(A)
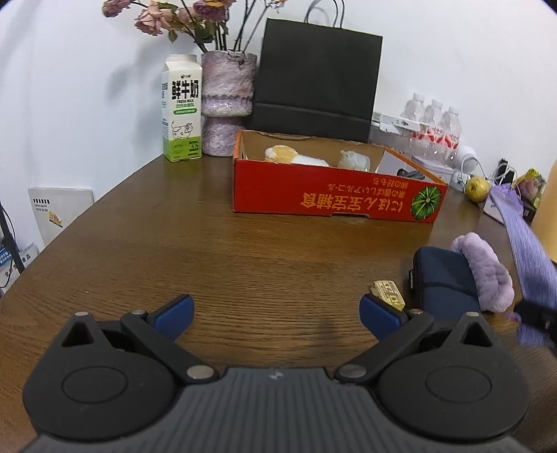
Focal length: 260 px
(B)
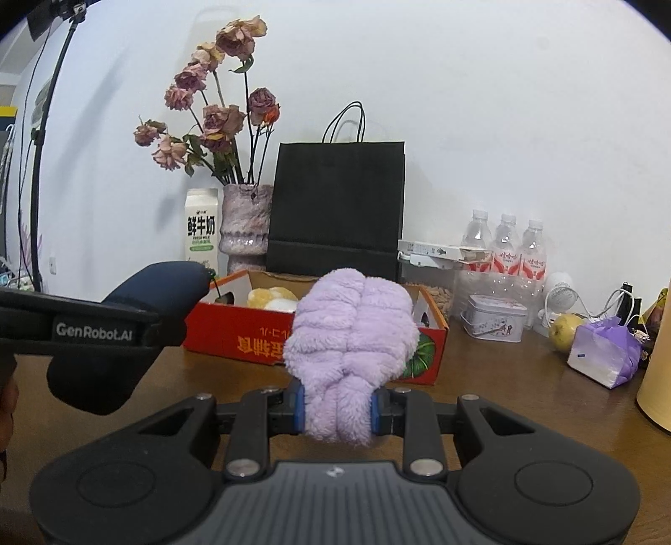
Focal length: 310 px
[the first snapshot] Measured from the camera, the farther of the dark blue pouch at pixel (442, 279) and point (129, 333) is the dark blue pouch at pixel (442, 279).
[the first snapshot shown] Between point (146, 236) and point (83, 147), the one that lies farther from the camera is point (83, 147).
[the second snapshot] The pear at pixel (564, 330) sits 42.6 cm from the camera.
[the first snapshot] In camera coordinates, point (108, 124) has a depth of 62.1 cm.
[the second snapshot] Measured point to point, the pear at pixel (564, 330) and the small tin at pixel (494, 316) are 13.3 cm apart.
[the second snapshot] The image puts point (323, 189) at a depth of 55.8 cm.
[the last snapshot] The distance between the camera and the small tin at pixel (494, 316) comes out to 49.1 cm.
